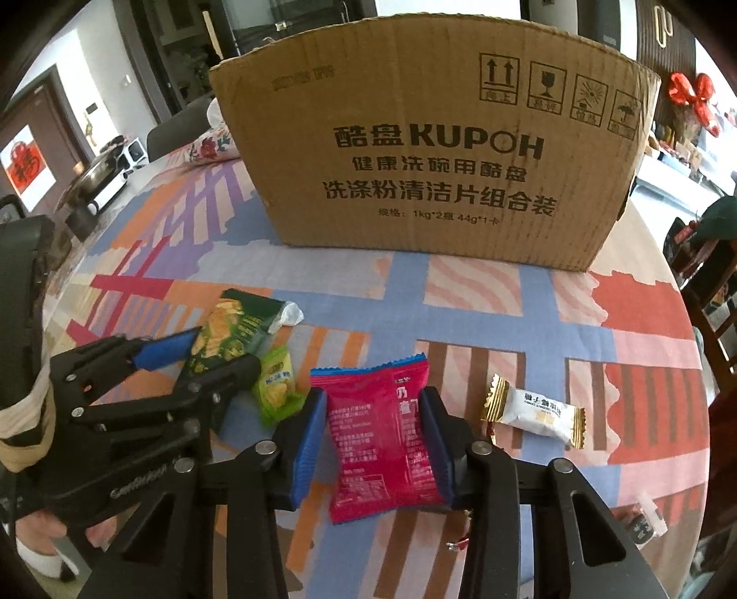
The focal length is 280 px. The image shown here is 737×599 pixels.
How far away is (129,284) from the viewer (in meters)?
0.246

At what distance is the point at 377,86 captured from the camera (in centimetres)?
9.5

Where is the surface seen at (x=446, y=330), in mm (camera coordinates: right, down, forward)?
(42, 7, 158)

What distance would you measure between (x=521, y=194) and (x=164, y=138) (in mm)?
1140

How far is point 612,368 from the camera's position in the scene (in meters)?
0.124

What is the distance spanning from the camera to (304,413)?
0.316 ft

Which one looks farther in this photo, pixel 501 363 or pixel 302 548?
pixel 501 363

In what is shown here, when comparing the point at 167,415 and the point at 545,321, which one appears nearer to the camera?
the point at 167,415

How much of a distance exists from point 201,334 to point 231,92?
144mm

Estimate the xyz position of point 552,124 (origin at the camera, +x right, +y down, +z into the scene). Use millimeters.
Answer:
(81, -87, 86)

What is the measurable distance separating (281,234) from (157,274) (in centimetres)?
16.8

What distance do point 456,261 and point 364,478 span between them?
0.472 feet

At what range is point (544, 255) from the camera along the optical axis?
0.158 m

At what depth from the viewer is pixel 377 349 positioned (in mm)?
158

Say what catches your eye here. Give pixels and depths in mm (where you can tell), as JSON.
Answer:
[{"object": "light green candy", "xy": [276, 390], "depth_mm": 139}, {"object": "green packet", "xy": [229, 322], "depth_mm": 156}, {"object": "red snack packet", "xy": [382, 442], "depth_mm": 111}, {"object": "white-and-gold candy", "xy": [535, 412], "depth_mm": 113}, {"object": "small wrapped sweet", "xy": [646, 519]}, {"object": "tall cardboard box", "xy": [436, 162], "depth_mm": 125}]

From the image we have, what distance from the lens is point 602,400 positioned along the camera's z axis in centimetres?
11.6

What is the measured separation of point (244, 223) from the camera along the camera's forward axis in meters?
0.252

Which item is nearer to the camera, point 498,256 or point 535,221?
point 535,221
